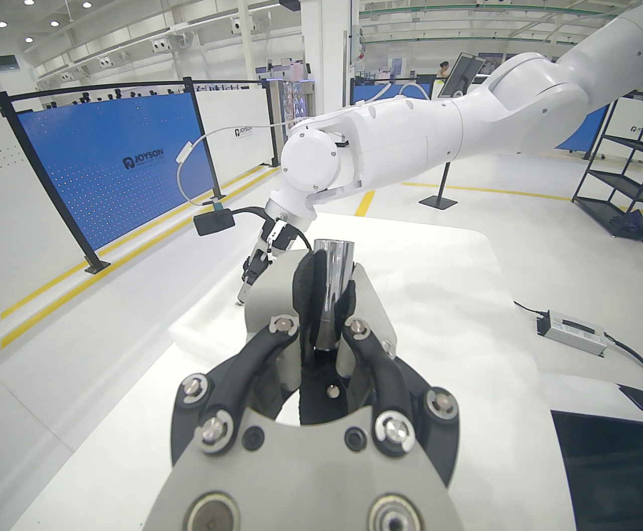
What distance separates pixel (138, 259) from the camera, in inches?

around 73.8 inches

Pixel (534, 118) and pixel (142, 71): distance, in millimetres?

around 7123 millimetres

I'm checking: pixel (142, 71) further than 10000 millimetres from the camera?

no

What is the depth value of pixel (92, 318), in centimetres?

around 137.4 centimetres

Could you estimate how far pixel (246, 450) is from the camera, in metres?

around 0.058 metres

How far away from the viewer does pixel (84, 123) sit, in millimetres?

around 1537 millimetres

